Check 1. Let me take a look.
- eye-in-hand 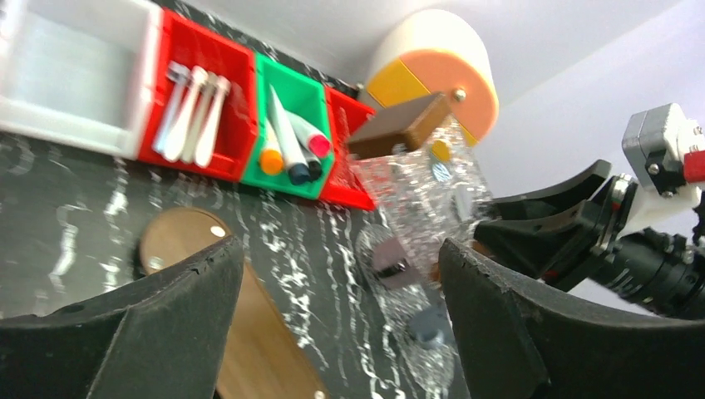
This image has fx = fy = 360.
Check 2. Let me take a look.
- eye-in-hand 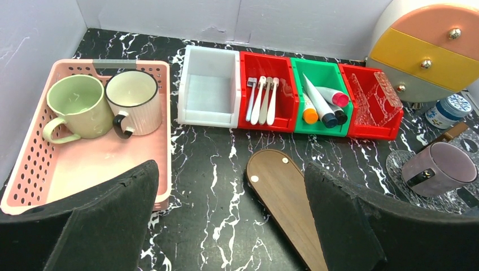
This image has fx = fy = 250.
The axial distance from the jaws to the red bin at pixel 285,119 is 272 mm.
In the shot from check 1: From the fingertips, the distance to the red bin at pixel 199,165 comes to 300 mm.
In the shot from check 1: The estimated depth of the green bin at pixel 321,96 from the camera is 556 mm.
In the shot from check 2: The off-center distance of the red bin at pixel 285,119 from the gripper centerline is 107 mm right.
